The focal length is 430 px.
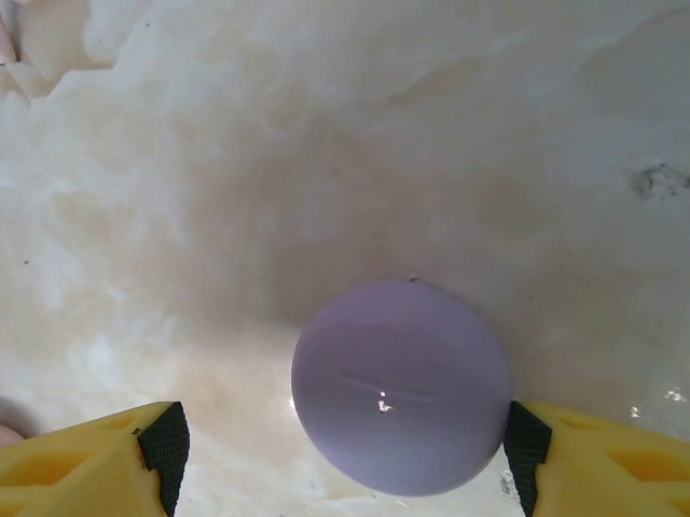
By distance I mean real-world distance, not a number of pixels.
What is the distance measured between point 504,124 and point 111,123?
106 millimetres

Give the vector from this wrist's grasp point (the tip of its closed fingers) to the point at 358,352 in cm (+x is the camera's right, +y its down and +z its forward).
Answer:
(0.2, -1.6, -0.1)

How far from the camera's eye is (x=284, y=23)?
3.93 inches

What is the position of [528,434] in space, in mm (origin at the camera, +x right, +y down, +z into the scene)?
(36, 34, 83)

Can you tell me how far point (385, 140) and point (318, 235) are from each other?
0.093 ft

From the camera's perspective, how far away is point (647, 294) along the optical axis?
87mm

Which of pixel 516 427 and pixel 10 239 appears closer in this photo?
pixel 516 427

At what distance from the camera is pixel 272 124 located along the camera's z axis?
0.106 m

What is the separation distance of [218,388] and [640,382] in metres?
0.109

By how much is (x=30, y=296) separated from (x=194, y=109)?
0.306ft

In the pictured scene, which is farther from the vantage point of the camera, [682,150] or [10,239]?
[10,239]

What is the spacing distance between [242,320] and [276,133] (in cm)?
5.2

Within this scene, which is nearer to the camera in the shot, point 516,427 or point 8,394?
point 516,427

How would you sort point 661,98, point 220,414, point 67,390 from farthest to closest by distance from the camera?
point 67,390, point 220,414, point 661,98

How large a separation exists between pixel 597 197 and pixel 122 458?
0.101 meters

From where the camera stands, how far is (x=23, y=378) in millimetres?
155

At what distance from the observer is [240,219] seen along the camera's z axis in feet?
0.372

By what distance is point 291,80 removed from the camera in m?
0.102

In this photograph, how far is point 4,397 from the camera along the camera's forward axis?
160 mm

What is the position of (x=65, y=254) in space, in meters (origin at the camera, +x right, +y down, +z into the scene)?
(-0.091, -0.003, 0.137)

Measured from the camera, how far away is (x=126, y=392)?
5.50 inches

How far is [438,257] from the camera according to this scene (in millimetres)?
99

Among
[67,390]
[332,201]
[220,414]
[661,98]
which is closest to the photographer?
[661,98]

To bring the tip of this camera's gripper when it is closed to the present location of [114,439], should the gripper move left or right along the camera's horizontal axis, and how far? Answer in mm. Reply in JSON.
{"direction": "left", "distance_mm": 40}

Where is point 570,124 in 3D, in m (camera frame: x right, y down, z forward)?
(0.046, -0.028, 0.085)

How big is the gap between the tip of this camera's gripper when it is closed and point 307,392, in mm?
12

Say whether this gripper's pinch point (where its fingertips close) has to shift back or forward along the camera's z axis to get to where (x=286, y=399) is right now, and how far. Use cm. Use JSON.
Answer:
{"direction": "forward", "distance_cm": 2.6}
